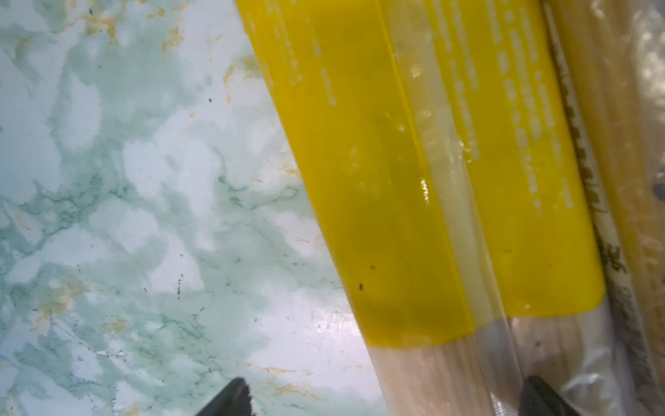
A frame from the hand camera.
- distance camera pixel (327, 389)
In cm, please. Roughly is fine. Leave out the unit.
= 15
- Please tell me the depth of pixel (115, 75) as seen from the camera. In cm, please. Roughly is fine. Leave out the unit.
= 16
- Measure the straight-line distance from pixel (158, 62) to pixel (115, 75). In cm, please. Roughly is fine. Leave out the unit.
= 3
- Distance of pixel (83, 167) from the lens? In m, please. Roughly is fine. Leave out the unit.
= 0.19
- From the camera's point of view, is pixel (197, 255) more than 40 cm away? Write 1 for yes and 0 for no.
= 0
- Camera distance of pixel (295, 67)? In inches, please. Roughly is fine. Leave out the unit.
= 4
